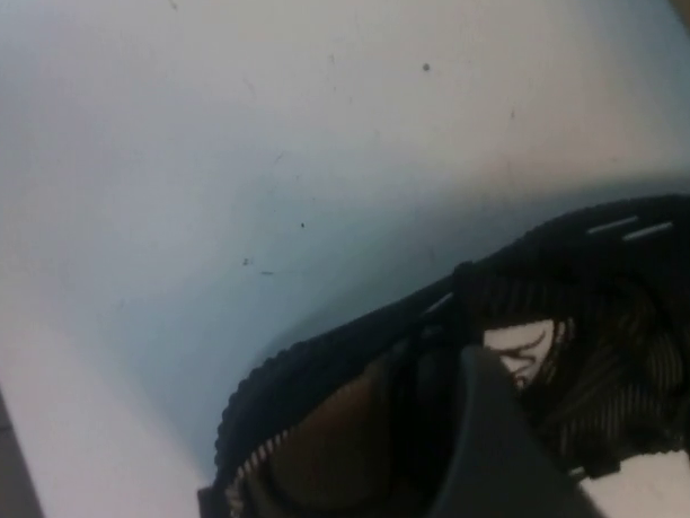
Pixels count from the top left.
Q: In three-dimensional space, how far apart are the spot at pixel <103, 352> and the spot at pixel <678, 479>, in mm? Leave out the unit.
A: 274
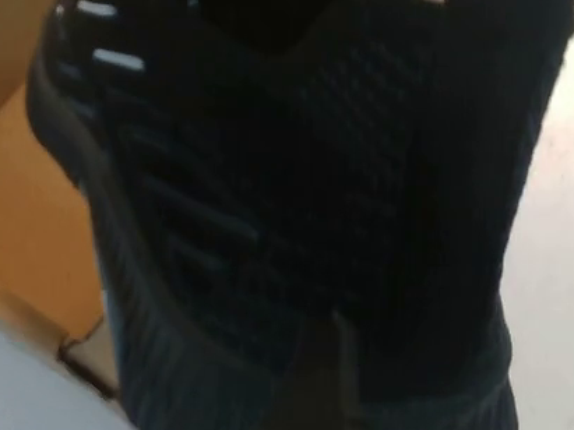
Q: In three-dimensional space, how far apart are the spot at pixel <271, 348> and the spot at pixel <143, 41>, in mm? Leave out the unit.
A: 87
